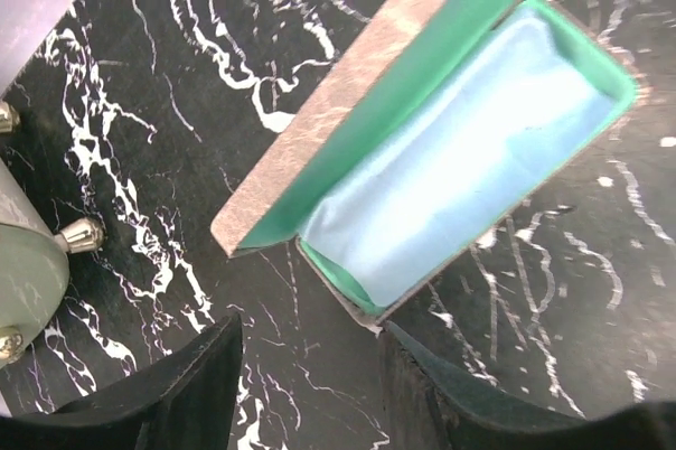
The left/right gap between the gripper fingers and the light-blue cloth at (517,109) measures four inches to the right.
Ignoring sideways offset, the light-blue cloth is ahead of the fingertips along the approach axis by four inches.
